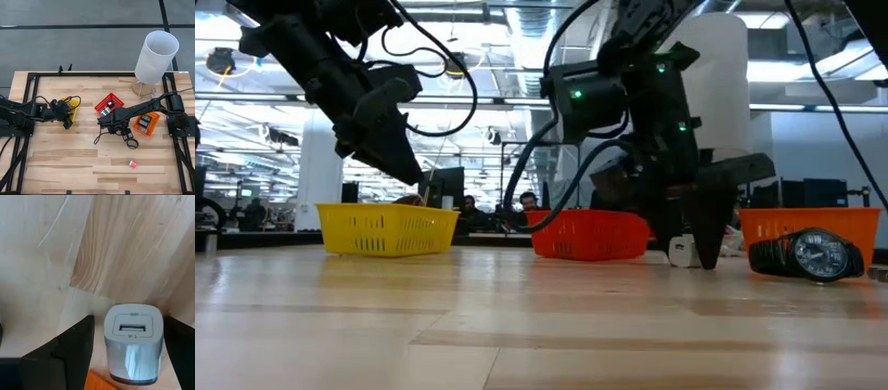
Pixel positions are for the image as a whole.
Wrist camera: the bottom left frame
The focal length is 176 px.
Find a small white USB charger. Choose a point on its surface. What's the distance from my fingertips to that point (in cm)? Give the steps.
Where the fingertips would meet: at (128, 322), depth ~ 10.9 cm
Small white USB charger: at (132, 341), depth ~ 8.0 cm
Forward = object depth - fingertip depth = 8.0 - 10.9 = -2.9 cm
Right of the fingertips ~ -0.1 cm
Down from the fingertips ~ 0.3 cm
Straight-line distance = sqrt(forward**2 + right**2 + down**2) = sqrt((-2.9)**2 + (-0.1)**2 + 0.3**2) = 2.9 cm
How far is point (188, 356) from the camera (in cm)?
7.6
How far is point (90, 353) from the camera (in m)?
0.09
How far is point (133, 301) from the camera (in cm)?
9.6
